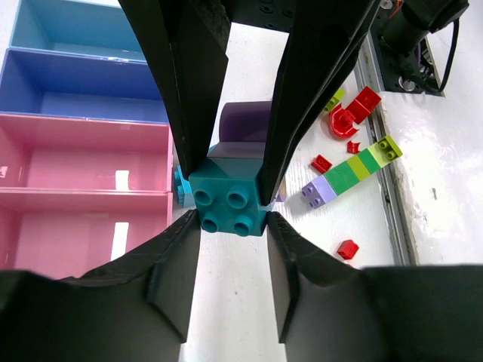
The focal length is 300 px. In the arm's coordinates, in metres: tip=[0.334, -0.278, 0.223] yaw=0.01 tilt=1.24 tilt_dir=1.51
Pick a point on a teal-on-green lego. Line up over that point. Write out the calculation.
Teal-on-green lego: at (223, 182)
Spot straight below the gripper: (232, 217)
Gap right in the picture ≈ -0.008 m
Gap up in the picture ≈ 0.009 m
Picture right, in the arm's axes = (cos(yaw), sin(yaw)) = (cos(0.01), sin(0.01)) = (1.000, 0.010)
Picture up, in the arm's axes = (-sin(yaw), cos(yaw)) = (-0.010, 1.000)
Move = gap right × picture right + gap up × picture up = -0.008 × (1.000, 0.010) + 0.009 × (-0.010, 1.000) = (-0.008, 0.009) m
New position = tip + move = (0.334, -0.278) + (-0.008, 0.009) = (0.326, -0.269) m
Length of the move = √((-0.008)² + 0.009²) = 0.012 m
Lined up before the move (within 0.02 m)? 0.012 < 0.02, so yes
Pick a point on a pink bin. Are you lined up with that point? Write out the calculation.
Pink bin: at (86, 195)
Spot straight below the gripper: (232, 217)
Gap right in the picture ≈ -0.119 m
Gap up in the picture ≈ 0.049 m
Picture right, in the arm's axes = (cos(yaw), sin(yaw)) = (cos(0.01), sin(0.01)) = (1.000, 0.010)
Picture up, in the arm's axes = (-sin(yaw), cos(yaw)) = (-0.010, 1.000)
Move = gap right × picture right + gap up × picture up = -0.119 × (1.000, 0.010) + 0.049 × (-0.010, 1.000) = (-0.119, 0.048) m
New position = tip + move = (0.334, -0.278) + (-0.119, 0.048) = (0.215, -0.230) m
Length of the move = √((-0.119)² + 0.048²) = 0.128 m
Lined up (within 0.02 m)? 0.128 ≥ 0.02, so no
